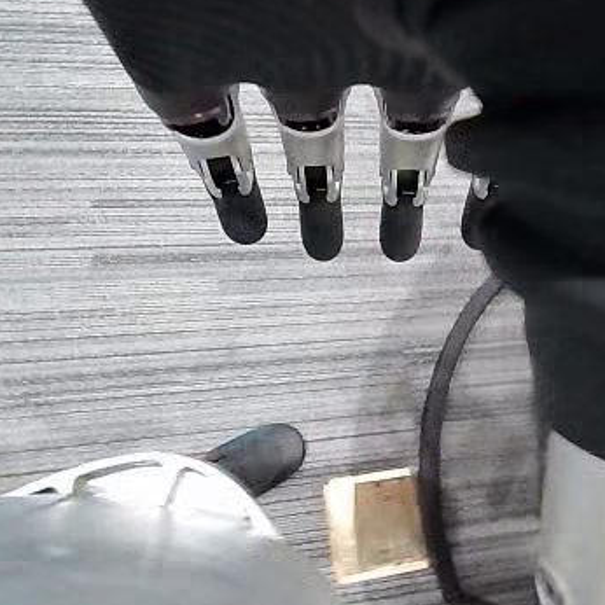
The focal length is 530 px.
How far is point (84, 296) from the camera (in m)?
0.585
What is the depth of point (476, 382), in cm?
64.7
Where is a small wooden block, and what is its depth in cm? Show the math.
Location: (371, 506)
Endpoints: (365, 473), (381, 575)
Size in the image = sqrt((381 - 365)^2 + (575 - 473)^2) = 103 px
Actual size ≈ 11.2 cm
Distance = focal length * actual size / size in the image = 530 * 11.2 / 103 = 57.6 cm
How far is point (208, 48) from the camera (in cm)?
8.6
